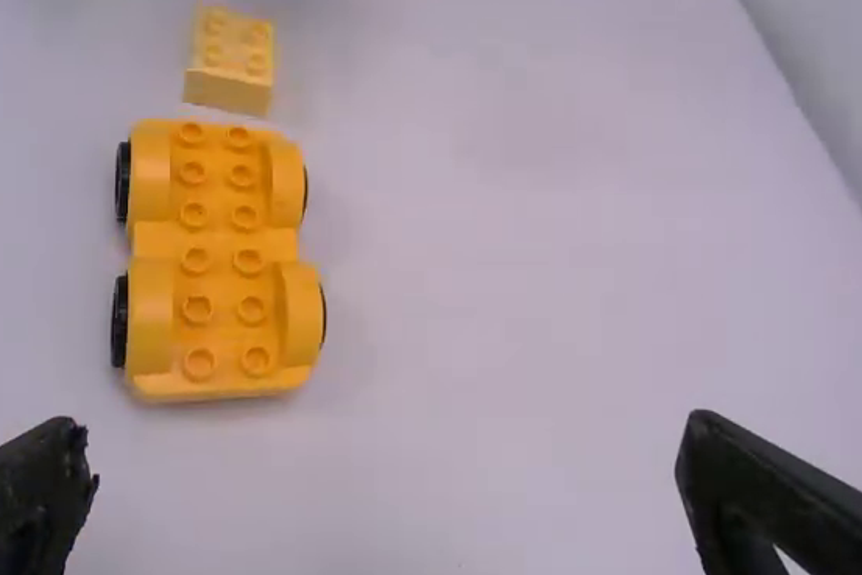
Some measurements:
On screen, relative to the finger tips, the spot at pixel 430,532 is lower.
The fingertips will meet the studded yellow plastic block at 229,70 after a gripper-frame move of 5.9cm left, 2.4cm up and 16.7cm forward.
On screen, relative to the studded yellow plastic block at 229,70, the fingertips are lower.
